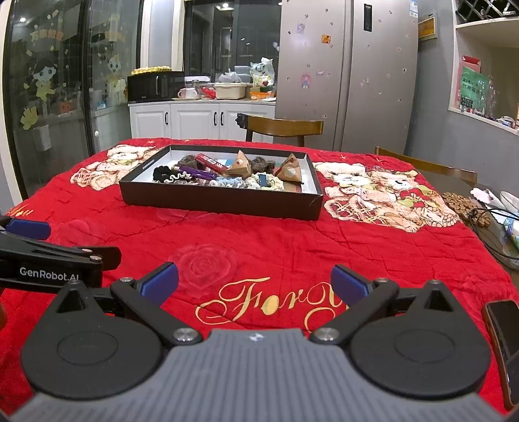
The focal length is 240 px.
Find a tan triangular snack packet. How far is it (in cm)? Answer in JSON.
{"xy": [289, 172], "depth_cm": 43.7}
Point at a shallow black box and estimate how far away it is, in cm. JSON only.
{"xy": [139, 189], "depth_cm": 35.1}
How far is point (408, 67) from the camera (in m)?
1.148
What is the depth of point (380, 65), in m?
1.188
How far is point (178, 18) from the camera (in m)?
1.783
